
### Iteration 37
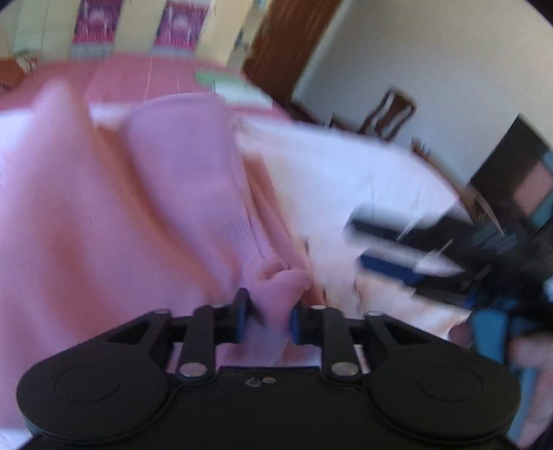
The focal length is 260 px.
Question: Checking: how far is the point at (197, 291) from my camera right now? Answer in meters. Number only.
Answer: 0.13

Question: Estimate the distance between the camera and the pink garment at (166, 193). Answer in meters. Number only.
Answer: 0.17

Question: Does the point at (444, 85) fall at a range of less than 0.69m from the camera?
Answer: No.

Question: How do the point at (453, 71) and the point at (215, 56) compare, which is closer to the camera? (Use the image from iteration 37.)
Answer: point at (453, 71)


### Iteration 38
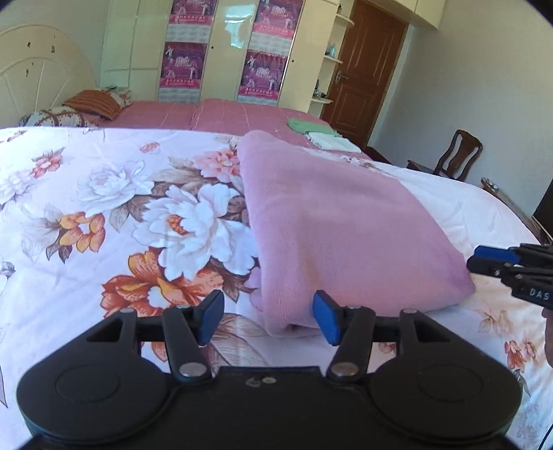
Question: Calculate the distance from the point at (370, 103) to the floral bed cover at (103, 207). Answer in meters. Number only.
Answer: 3.26

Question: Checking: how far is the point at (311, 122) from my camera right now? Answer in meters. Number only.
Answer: 1.49

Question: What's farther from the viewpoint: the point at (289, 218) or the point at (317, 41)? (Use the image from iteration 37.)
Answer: point at (317, 41)

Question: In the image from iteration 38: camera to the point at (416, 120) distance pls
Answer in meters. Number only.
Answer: 2.31


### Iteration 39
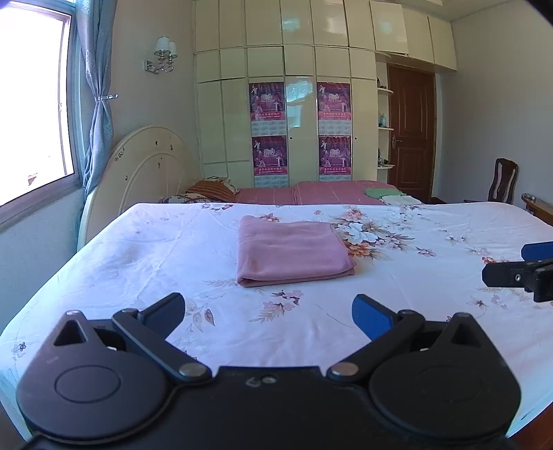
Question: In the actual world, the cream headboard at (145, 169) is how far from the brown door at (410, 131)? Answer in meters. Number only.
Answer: 3.17

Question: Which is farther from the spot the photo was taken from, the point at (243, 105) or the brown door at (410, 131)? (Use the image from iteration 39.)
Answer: brown door at (410, 131)

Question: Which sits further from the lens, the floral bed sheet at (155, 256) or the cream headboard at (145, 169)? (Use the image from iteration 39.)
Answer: cream headboard

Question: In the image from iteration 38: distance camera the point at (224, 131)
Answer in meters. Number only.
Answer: 1.10

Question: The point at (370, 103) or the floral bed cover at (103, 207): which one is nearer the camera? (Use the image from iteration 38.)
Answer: floral bed cover at (103, 207)

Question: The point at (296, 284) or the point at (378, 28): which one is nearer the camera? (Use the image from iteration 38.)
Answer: point at (296, 284)

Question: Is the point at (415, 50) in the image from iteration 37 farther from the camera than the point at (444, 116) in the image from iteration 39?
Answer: No.

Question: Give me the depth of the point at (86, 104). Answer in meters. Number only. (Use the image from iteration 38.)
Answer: 1.02

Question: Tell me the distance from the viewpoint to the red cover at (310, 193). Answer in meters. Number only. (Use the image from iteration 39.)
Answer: 1.93

